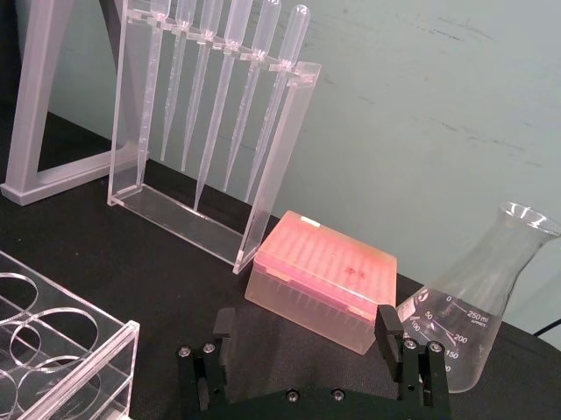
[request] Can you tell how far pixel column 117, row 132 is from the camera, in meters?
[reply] Pixel column 117, row 132 sits about 0.311 m away.
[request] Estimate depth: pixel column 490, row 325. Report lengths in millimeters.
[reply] Pixel column 490, row 325 sits about 257 mm away.
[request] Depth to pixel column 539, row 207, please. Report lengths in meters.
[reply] Pixel column 539, row 207 sits about 0.633 m away.
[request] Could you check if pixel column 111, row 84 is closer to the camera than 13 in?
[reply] no
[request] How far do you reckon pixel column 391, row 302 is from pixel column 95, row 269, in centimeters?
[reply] Somewhere around 23.5 cm.
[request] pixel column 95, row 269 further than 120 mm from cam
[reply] yes
